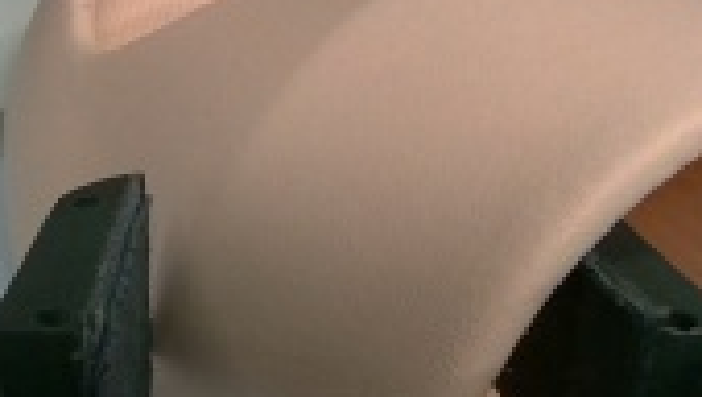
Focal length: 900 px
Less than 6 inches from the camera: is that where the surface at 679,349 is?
Yes
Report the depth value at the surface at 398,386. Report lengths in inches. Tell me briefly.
Roughly 2.9 inches.
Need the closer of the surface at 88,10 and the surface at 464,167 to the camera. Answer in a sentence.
The surface at 464,167 is nearer.
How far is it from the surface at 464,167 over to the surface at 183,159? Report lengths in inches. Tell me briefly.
1.4 inches
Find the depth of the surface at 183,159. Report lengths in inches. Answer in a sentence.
Its depth is about 3.9 inches.
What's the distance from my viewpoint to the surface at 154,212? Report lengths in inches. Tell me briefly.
Maybe 3.9 inches.
